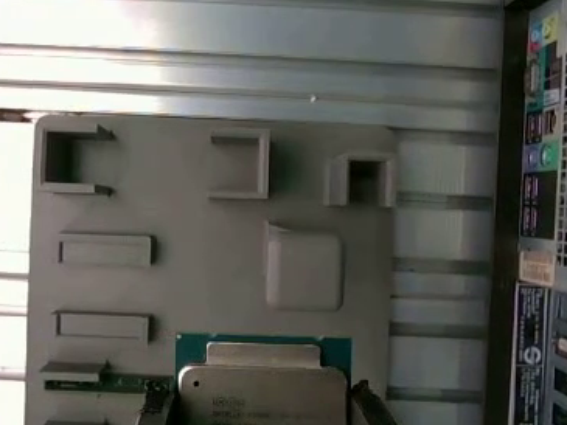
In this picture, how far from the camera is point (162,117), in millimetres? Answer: 372mm
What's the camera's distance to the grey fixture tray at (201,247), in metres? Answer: 0.367m
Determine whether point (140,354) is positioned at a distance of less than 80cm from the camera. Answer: yes
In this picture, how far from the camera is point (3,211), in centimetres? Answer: 36.4cm
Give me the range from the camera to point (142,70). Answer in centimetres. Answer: 37.0cm
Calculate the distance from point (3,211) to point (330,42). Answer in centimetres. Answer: 22.6cm
